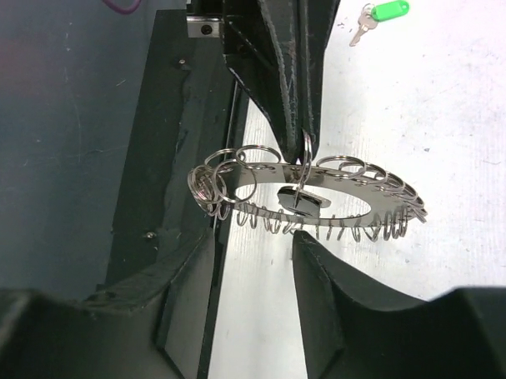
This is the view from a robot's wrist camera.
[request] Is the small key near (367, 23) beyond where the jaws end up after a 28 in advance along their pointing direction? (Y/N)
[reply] N.
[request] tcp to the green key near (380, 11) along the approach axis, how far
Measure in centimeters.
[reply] 37.1 cm.
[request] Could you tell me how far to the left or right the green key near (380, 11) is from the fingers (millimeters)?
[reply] Right 159 mm.
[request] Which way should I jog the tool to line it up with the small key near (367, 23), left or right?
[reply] Right.
